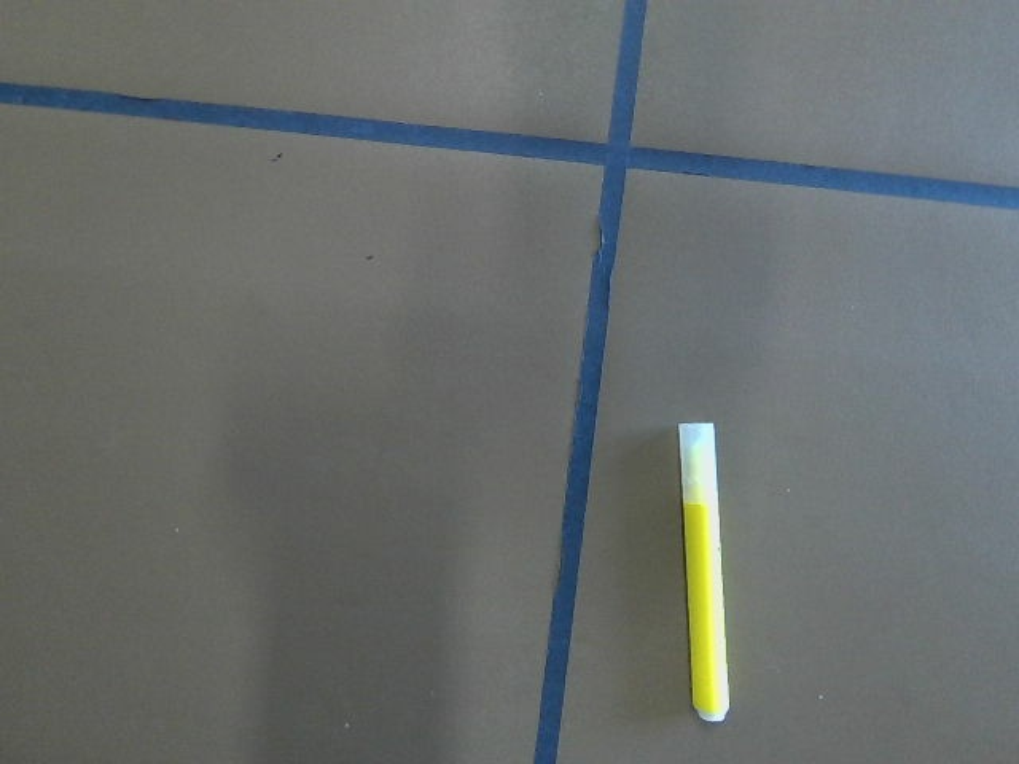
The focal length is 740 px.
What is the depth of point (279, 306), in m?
0.35
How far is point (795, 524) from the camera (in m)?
0.34
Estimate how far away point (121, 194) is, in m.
0.35
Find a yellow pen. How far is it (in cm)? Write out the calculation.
Location: (706, 604)
Opposite edges: (696, 424), (711, 720)
Size in pixels = sqrt((711 - 696)^2 + (720 - 424)^2) = 296 px
True size ≈ 13.4 cm
Depth = focal length * true size / size in pixels = 740 * 13.4 / 296 = 33.5 cm
